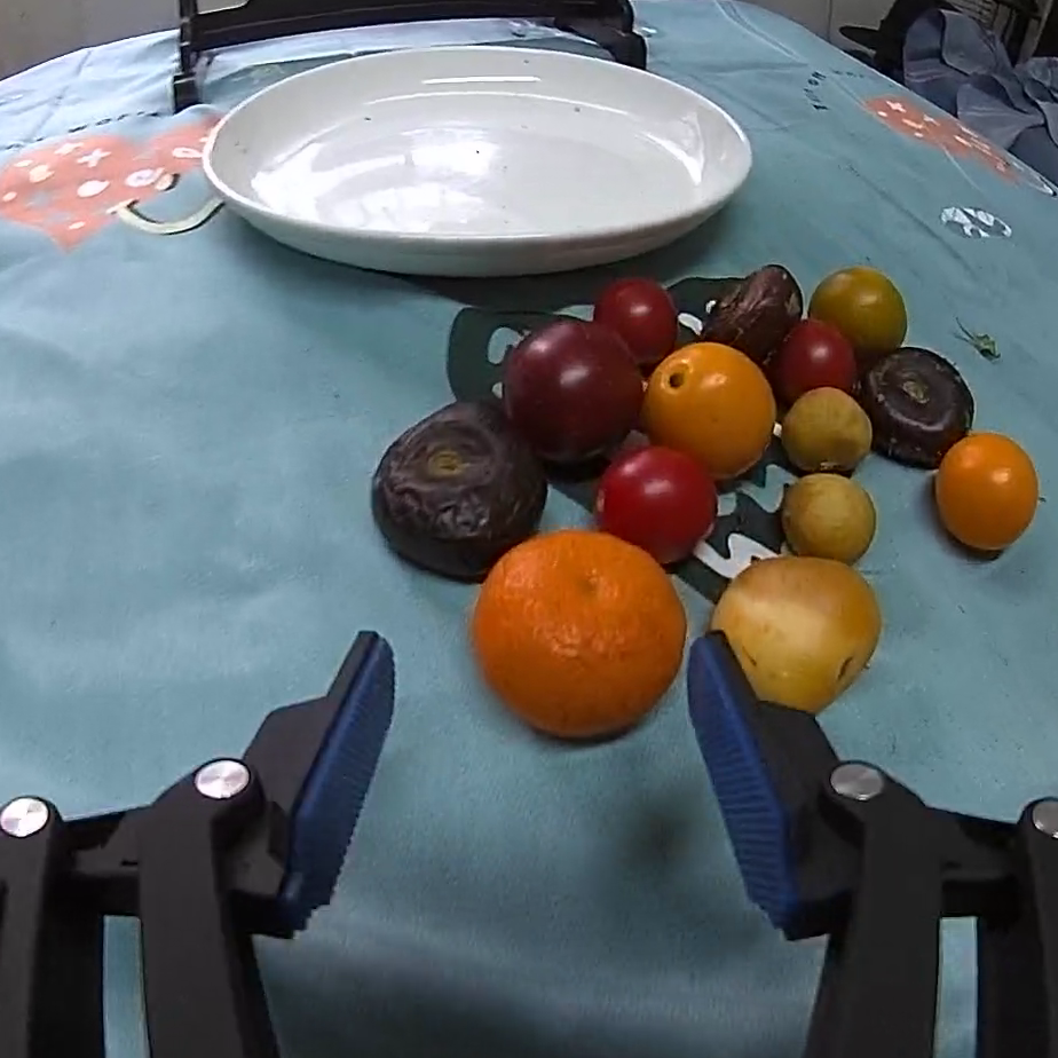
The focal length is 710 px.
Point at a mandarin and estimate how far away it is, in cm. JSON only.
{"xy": [581, 633], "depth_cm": 13.2}
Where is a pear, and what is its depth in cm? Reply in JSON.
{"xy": [797, 626], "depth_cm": 13.5}
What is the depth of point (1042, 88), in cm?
93.5
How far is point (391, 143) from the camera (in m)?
0.334
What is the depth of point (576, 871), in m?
0.126
